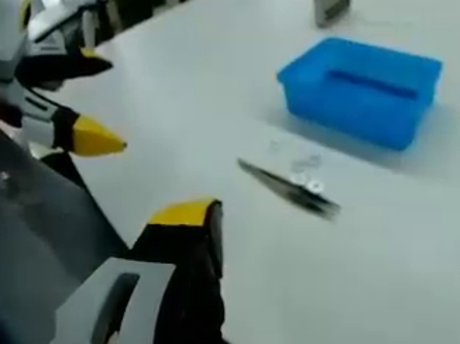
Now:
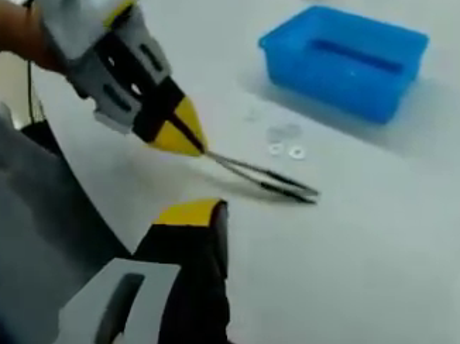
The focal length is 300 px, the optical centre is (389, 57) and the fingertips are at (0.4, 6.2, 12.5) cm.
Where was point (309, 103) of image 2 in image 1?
[328, 133]
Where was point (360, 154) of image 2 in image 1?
[378, 179]
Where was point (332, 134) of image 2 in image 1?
[351, 162]
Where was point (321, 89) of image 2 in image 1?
[339, 119]
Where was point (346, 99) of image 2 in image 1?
[364, 127]
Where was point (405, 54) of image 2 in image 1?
[420, 80]
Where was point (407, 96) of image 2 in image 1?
[423, 122]
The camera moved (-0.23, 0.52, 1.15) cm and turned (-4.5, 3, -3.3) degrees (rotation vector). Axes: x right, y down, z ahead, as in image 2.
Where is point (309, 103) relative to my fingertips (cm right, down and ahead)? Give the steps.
Same point in image 1: (328, 133)
Lens distortion: small
Without the rotation = (328, 133) rotated by (4.5, -3, 3.3) degrees = (309, 105)
Disparity in y = 105 - 103 = 2 px, too small to triangulate
Estimated depth ≈ 31.9 cm
Right of the camera ≈ -8.8 cm
Down from the camera ≈ 5.0 cm
Offset = (right, down, depth) - fingertips = (-8.8, 5.0, 31.9) - (0.4, 6.2, 12.5) = (-9.2, -1.2, 19.4) cm
Between the fingers? no
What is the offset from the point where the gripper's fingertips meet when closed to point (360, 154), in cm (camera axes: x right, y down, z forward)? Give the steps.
Same point in image 1: (378, 179)
Lens distortion: small
Without the rotation = (378, 179) rotated by (4.5, -3, 3.3) degrees = (357, 152)
Disparity in x = 357 - 360 = -3 px, too small to triangulate
Estimated depth ≈ 27.2 cm
Right of the camera ≈ -2.8 cm
Down from the camera ≈ 9.1 cm
Offset = (right, down, depth) - fingertips = (-2.8, 9.1, 27.2) - (0.4, 6.2, 12.5) = (-3.2, 2.9, 14.7) cm
Between the fingers? no
